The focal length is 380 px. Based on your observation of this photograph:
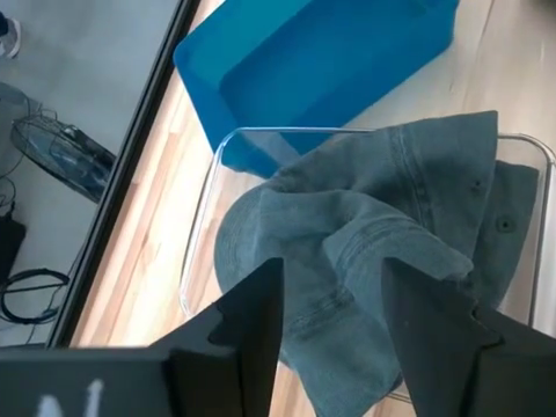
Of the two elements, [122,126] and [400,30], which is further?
[122,126]

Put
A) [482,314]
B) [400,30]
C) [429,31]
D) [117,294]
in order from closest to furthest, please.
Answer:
[482,314] < [429,31] < [400,30] < [117,294]

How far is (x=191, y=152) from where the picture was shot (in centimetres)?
47.3

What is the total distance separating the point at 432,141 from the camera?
0.633ft

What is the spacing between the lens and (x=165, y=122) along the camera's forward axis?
512 millimetres

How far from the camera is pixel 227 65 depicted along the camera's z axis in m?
0.41

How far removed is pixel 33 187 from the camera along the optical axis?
7.404ft

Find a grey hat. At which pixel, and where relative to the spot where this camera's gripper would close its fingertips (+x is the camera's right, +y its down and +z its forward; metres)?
(392, 220), offset (0.037, -0.014, 0.064)

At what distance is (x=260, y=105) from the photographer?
1.422 feet

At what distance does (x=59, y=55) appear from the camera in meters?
2.58

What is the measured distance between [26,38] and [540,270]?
3.56 metres

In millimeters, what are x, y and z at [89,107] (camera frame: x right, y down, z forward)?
(-1092, -590, 2245)

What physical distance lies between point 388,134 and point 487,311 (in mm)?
151

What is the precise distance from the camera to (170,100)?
0.52 meters

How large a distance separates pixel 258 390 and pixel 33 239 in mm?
2460

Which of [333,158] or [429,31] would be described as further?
[429,31]

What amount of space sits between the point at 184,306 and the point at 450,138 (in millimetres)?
317

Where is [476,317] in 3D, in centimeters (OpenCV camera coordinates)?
(3.6, 2.0, 6.5)
